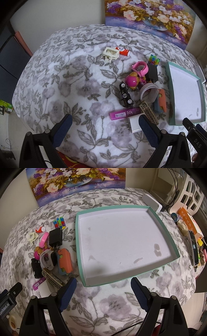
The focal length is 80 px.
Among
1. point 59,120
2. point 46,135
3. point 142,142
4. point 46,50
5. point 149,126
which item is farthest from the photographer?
point 46,50

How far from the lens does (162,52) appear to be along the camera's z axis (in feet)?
0.894

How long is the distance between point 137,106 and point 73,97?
0.609 ft

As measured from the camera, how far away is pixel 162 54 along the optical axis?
0.265m

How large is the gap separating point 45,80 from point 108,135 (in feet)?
1.013

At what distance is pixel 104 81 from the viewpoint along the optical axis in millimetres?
234

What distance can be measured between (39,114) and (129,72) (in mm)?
349

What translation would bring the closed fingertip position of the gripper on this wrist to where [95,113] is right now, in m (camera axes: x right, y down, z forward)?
(-0.025, 0.024, 0.072)

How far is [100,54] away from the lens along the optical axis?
27.8 cm

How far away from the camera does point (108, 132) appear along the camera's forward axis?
182mm

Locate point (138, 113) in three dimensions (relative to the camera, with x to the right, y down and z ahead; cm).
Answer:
(8.5, 5.8, 18.5)

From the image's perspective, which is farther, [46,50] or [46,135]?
[46,50]

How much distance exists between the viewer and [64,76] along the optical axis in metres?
0.254

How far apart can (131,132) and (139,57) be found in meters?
0.257

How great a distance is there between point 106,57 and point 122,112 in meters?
0.181

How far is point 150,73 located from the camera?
0.204 m

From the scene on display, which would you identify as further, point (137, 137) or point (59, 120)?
point (59, 120)

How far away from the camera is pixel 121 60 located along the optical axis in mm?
261

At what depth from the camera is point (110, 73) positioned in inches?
9.57

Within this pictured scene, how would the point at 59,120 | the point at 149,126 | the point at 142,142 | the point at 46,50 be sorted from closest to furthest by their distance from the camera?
1. the point at 149,126
2. the point at 142,142
3. the point at 59,120
4. the point at 46,50

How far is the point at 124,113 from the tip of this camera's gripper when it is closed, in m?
0.078

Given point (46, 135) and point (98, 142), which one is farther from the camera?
point (98, 142)

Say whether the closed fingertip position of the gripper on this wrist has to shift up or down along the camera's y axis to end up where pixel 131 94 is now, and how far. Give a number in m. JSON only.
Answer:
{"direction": "up", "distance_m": 0.026}

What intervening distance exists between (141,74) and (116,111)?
0.389ft

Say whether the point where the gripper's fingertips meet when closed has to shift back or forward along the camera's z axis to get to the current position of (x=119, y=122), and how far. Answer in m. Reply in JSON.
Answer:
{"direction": "forward", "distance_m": 0.059}

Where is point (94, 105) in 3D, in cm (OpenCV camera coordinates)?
(-2.8, 4.0, 21.0)

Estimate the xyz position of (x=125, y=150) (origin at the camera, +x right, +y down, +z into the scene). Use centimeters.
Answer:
(5.3, 15.4, 15.8)
